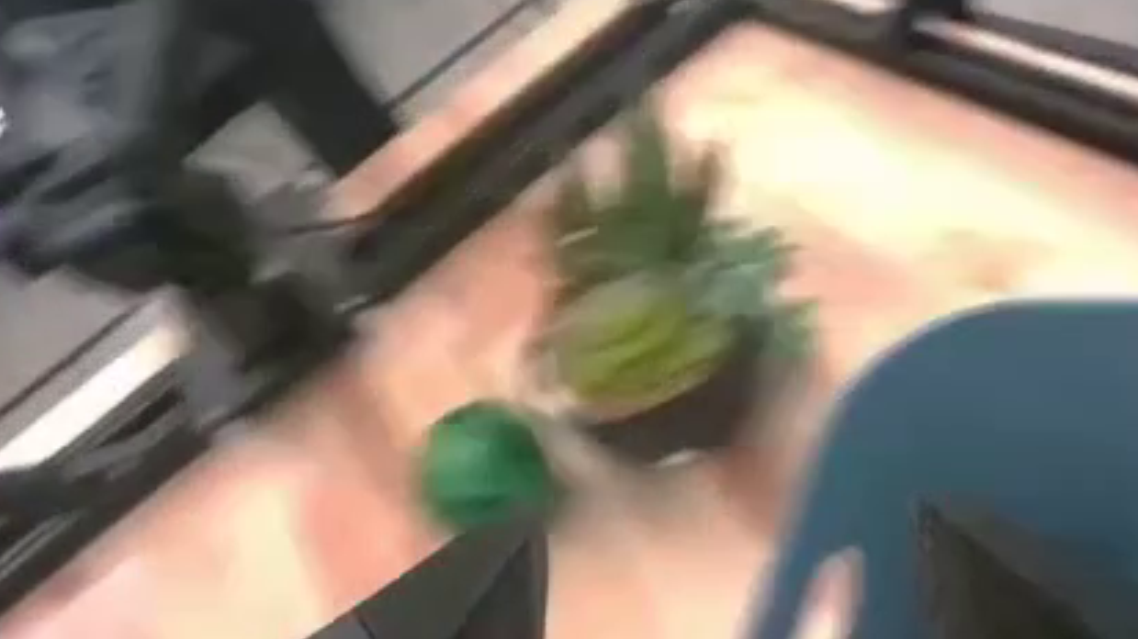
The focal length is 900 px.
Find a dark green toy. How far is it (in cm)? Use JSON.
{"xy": [486, 477], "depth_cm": 36.5}
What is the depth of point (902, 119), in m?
0.463
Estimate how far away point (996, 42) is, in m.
0.450
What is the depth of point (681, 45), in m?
0.581
